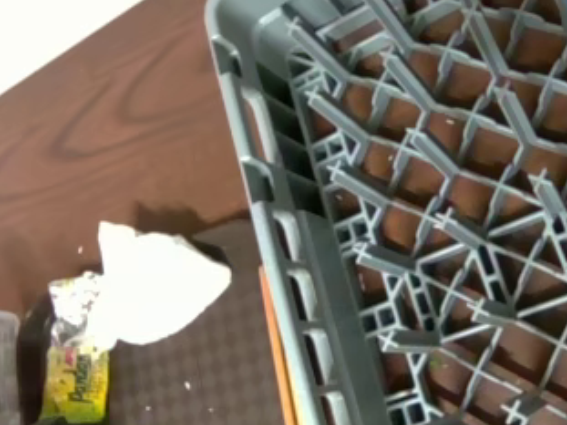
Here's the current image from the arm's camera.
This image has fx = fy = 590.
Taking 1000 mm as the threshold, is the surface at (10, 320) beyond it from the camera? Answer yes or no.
no
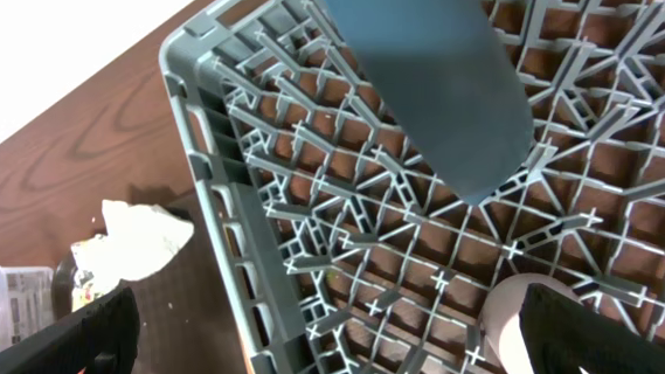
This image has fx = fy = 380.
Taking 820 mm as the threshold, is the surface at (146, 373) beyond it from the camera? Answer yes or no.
no
